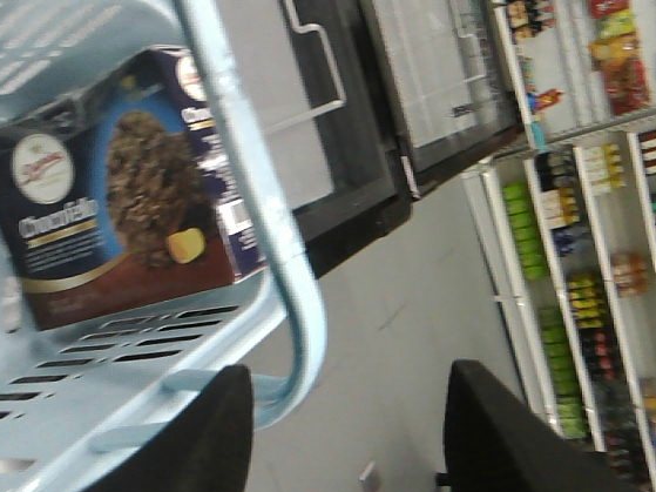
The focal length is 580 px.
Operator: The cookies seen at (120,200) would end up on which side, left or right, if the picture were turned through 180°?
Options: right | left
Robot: right
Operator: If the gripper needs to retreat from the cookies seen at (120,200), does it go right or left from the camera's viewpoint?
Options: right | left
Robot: right
